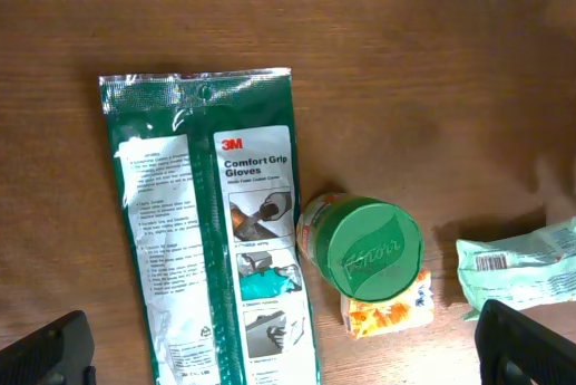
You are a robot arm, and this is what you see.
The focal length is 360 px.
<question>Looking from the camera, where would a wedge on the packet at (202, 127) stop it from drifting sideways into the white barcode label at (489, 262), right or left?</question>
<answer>Right</answer>
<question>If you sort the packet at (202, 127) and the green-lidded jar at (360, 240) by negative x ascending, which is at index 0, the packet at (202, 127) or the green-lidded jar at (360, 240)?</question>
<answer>The green-lidded jar</answer>
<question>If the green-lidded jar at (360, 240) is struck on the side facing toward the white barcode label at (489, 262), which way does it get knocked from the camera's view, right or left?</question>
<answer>Left</answer>
